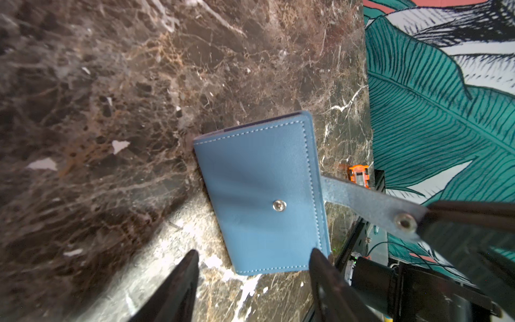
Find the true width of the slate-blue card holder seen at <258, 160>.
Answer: About 7.4 centimeters across.
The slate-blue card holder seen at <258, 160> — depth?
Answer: 11.3 centimeters, roughly.
